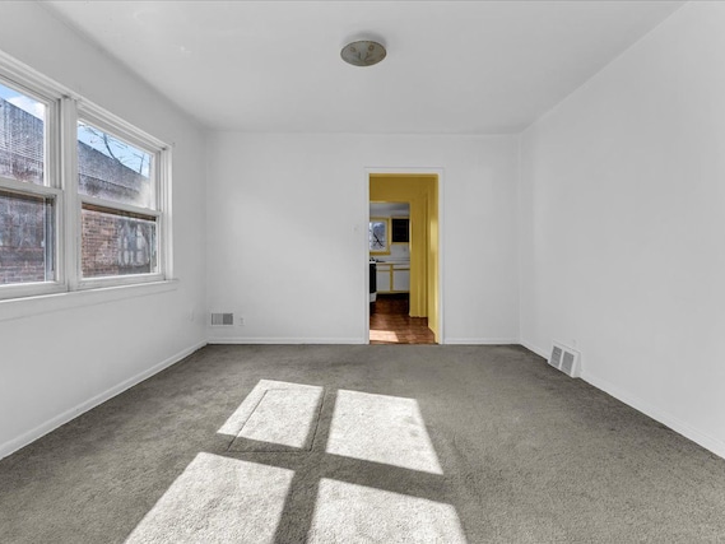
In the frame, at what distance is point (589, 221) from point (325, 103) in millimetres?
2585

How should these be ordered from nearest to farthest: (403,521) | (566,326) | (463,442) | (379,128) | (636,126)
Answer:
(403,521), (463,442), (636,126), (566,326), (379,128)

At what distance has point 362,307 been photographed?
14.4ft

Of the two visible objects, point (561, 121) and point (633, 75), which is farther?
point (561, 121)

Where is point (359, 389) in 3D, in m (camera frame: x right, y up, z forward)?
(-0.03, -0.93, 2.85)

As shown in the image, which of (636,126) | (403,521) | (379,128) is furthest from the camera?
(379,128)

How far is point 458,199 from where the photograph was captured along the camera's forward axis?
14.5 ft

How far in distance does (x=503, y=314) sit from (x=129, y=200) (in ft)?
13.6

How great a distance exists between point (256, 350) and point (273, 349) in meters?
0.18

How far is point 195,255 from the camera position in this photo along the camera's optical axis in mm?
4035

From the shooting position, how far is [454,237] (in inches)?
175

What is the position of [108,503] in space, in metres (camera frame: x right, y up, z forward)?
(-1.05, -0.96, 1.45)

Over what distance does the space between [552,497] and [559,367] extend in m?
2.06

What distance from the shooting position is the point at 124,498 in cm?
149

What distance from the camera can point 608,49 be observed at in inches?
103

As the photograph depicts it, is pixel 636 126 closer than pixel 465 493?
No

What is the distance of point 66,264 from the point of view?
7.38 feet

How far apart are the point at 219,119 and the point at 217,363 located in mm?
2587

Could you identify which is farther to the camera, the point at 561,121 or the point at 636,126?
the point at 561,121

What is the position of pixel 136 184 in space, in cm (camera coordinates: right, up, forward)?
(-201, 78, 314)

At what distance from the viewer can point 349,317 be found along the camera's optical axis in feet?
14.4

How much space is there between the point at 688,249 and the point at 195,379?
3.58 metres

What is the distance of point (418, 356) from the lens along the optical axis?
3895 millimetres
